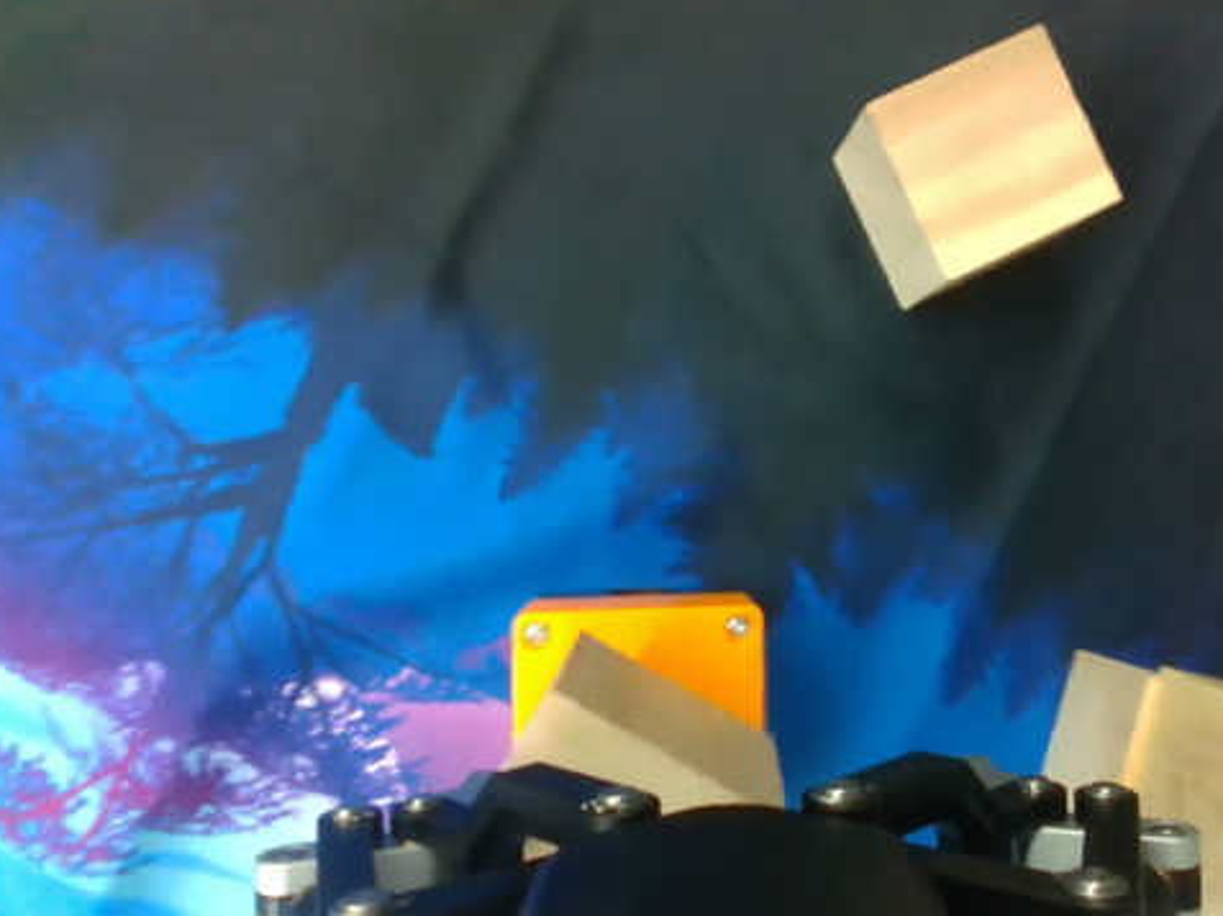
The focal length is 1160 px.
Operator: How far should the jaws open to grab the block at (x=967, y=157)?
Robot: Close to 0.080 m.
